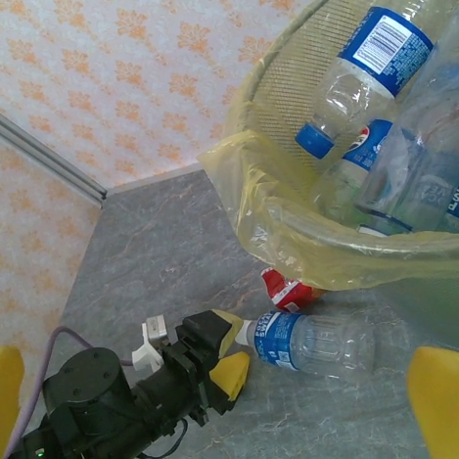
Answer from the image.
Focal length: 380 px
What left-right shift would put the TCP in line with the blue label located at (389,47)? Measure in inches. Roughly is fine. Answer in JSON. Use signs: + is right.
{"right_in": 5}
